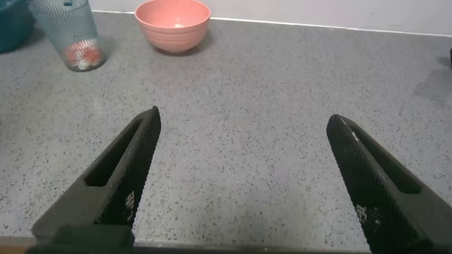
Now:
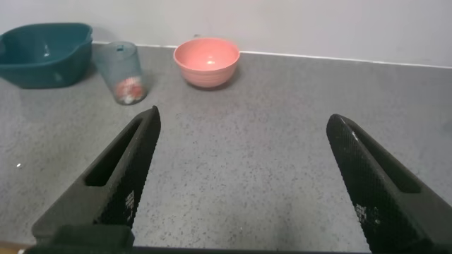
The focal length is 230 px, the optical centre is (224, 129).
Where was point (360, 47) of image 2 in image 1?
[335, 12]
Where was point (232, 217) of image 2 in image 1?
[209, 183]
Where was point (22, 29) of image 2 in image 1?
out of view
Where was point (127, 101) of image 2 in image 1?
[81, 66]
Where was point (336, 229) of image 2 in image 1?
[323, 187]
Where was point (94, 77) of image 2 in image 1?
[40, 43]
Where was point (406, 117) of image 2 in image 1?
[383, 77]
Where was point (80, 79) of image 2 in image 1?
[21, 45]
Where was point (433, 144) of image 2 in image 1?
[411, 101]
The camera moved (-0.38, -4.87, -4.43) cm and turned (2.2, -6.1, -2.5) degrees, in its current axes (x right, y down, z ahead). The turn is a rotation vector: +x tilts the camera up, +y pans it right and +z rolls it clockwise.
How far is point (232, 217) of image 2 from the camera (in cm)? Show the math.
In image 1: (209, 183)
Lens distortion: small
Corrected for the turn = (209, 183) rotated by (-2.2, 6.1, 2.5) degrees = (231, 192)
Disparity in y = 192 - 217 = -25 px
Pixels from centre = 192 - 129 = 63 px
Depth = (focal length * move down - pixels from centre * move ahead) / disparity = (230 * (-4.87) - 63 * (-4.43)) / (-25) = (-1120.1 - (-279.09)) / (-25) = -841.01 / (-25) = 33.6 cm
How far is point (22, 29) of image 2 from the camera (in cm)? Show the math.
In image 1: out of view, so can't triangulate
Estimated depth ≈ 57.6 cm
